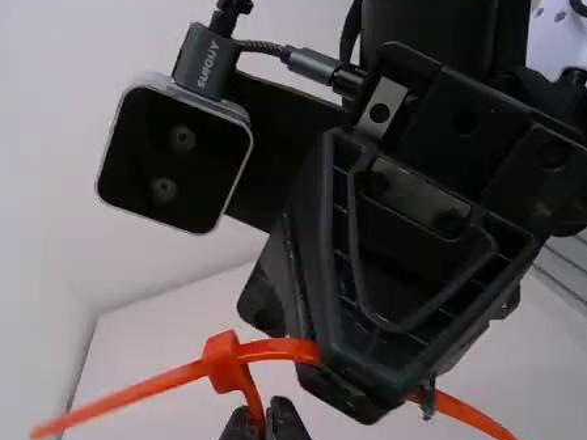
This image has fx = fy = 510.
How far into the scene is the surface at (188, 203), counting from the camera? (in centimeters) ~16.4 cm
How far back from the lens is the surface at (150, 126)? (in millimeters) ~153 mm
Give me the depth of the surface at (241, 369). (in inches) ~3.3 in
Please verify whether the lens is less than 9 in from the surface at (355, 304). yes
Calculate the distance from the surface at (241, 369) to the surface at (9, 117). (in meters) ~0.855 m
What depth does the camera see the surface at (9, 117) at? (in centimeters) ~79.0 cm
